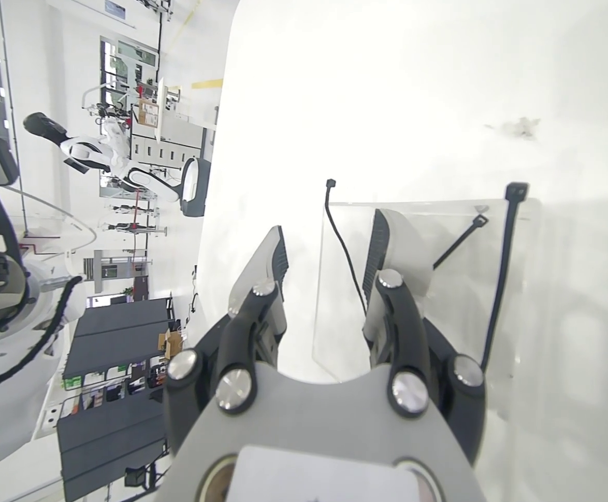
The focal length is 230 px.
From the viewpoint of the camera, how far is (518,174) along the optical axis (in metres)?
0.09

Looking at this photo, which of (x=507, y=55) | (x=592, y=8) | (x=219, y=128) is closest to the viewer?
(x=592, y=8)

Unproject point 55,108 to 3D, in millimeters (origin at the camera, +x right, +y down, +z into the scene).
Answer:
(-4613, -2709, 4461)

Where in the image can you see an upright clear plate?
(439, 212)

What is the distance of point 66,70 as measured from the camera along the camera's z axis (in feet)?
14.37

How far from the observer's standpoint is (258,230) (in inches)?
11.71

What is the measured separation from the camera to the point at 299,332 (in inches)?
8.81

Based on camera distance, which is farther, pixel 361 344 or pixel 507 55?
pixel 361 344

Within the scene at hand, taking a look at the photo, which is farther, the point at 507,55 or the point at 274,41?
the point at 274,41

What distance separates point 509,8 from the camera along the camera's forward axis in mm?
85

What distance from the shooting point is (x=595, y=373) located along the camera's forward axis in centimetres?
7.6

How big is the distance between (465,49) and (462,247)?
4.00 inches

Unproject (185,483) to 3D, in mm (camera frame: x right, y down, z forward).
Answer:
(-22, 44, 52)

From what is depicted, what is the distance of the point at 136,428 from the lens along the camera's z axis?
383.1 cm

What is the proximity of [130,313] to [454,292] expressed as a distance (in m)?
5.31

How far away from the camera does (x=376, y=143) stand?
148 millimetres

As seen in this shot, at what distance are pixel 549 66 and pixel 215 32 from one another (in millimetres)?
4165

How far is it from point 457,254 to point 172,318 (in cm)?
526.6
